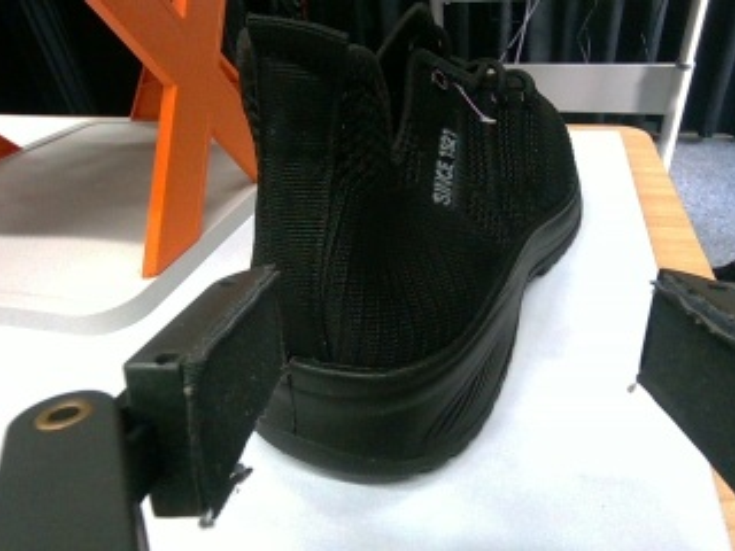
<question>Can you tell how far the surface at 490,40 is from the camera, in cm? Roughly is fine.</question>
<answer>185 centimetres</answer>
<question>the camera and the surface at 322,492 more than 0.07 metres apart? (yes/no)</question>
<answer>yes</answer>
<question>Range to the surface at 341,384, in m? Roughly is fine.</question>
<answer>0.14 metres</answer>
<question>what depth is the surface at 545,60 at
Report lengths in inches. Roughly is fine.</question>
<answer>72 inches</answer>
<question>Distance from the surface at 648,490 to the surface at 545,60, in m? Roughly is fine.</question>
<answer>1.99 metres</answer>
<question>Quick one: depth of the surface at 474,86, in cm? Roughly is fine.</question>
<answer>21 centimetres</answer>
